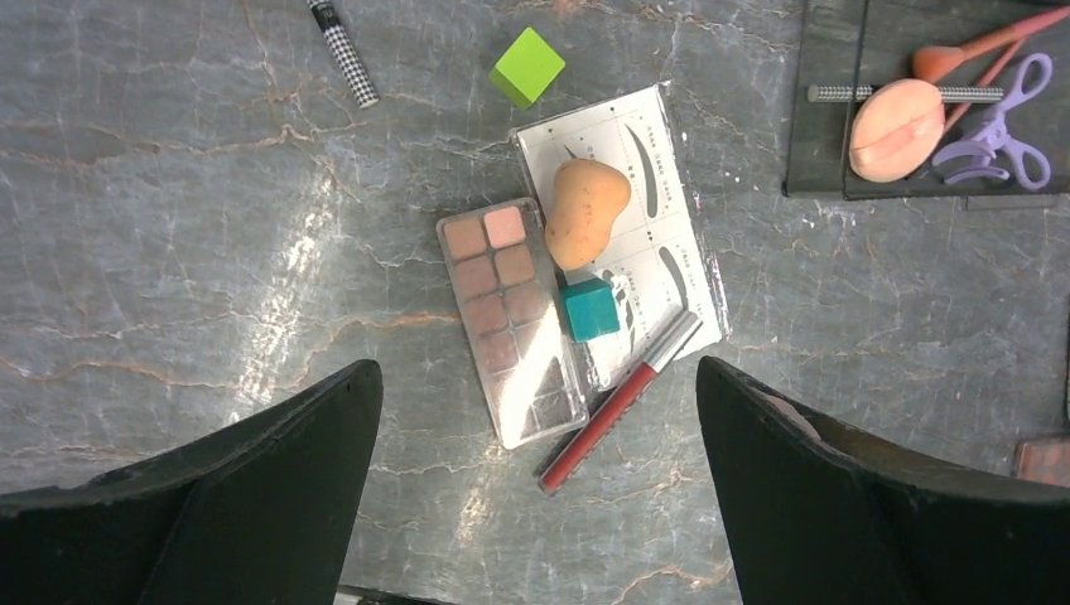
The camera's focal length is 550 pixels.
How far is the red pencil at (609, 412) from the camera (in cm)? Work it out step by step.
Actual size: about 13.1 cm
Endpoints: (543, 488), (695, 314)
Apparent size = sqrt((695 - 543)^2 + (488 - 314)^2) = 231 px
Distance = focal length * actual size / apparent size = 550 * 13.1 / 231 = 31.2 cm
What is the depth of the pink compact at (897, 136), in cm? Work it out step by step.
Actual size: about 5.6 cm
Endpoints: (897, 82), (897, 179)
Apparent size = 179 - 82 = 97 px
Distance = focal length * actual size / apparent size = 550 * 5.6 / 97 = 31.8 cm
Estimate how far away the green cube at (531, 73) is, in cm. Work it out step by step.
Actual size: about 2.5 cm
Endpoints: (506, 51), (547, 87)
Apparent size = sqrt((547 - 506)^2 + (87 - 51)^2) = 55 px
Distance = focal length * actual size / apparent size = 550 * 2.5 / 55 = 25.0 cm
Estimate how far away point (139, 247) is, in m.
0.245
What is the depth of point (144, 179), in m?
0.241
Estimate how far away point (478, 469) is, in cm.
30.5
